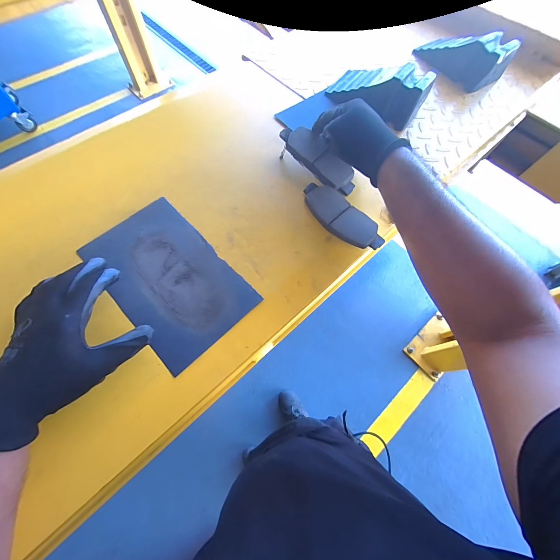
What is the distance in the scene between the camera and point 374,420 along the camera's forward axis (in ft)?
4.244

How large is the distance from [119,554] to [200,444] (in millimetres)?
505

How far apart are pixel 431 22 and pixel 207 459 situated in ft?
5.733

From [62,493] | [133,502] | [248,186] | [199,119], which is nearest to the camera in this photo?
[62,493]

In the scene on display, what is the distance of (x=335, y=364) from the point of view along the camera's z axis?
1396mm

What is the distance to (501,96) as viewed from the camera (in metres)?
0.548

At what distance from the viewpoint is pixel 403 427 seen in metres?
1.318

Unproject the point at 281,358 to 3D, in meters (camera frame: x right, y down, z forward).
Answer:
(0.008, 0.412, 1.364)

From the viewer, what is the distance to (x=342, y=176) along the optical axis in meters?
0.411

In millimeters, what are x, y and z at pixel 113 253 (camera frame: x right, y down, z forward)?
(-230, -36, 362)

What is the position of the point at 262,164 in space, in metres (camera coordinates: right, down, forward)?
(-0.029, -0.195, 0.442)

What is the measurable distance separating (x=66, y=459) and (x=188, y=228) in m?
0.295

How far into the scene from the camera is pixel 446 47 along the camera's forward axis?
557 mm

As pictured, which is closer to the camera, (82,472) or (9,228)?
(82,472)

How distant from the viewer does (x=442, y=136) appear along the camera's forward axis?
0.491 meters

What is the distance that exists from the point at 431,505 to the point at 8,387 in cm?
157.5

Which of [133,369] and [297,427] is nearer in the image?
[133,369]

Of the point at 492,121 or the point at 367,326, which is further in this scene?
the point at 367,326

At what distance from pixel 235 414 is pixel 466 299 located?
1.232 meters

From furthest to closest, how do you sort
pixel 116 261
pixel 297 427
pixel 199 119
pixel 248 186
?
pixel 297 427
pixel 199 119
pixel 248 186
pixel 116 261

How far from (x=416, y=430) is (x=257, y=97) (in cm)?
155.0

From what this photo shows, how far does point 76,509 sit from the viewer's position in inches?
10.34

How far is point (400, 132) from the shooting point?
481mm
